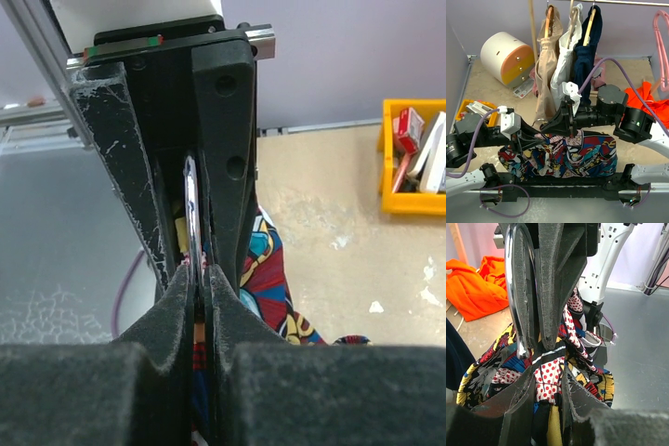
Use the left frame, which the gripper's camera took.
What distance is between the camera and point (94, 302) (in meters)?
0.603

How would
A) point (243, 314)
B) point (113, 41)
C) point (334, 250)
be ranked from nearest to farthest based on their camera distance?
point (243, 314) → point (113, 41) → point (334, 250)

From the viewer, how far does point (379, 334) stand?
526 millimetres

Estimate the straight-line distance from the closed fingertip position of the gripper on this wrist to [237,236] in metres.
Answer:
0.028

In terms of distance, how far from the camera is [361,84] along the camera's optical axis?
2.382ft

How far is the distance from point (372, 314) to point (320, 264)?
9.8 centimetres

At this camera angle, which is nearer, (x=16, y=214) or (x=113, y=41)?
(x=113, y=41)

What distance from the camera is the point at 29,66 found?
2.848 feet

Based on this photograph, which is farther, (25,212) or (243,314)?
(25,212)

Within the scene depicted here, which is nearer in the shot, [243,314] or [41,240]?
[243,314]

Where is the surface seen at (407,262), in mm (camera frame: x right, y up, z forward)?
(257, -55, 575)

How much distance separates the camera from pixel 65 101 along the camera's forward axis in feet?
2.332

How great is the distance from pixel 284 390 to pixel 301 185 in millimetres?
662

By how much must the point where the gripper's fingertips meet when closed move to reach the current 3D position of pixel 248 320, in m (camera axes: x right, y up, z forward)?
(0.014, -0.004, -0.058)

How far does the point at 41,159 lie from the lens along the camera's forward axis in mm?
799

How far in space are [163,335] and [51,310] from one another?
1.950 ft

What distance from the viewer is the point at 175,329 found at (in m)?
0.084

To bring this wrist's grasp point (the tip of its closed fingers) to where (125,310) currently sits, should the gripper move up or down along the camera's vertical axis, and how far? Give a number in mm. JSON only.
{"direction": "down", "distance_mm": 111}

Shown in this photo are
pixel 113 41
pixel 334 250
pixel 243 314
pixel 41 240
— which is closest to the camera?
pixel 243 314

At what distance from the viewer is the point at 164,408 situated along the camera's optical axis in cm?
5.3

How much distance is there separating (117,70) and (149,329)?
0.097 m

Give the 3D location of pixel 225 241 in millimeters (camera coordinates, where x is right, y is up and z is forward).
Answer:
(1, -8, 169)

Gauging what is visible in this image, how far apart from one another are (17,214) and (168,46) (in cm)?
68.9

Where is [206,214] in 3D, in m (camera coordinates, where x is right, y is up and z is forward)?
(-0.007, 0.004, 0.168)

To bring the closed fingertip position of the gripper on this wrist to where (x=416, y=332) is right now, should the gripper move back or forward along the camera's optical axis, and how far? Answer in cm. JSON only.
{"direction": "forward", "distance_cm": 37.2}

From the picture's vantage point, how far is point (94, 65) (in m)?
0.143

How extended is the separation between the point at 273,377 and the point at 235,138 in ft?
0.430
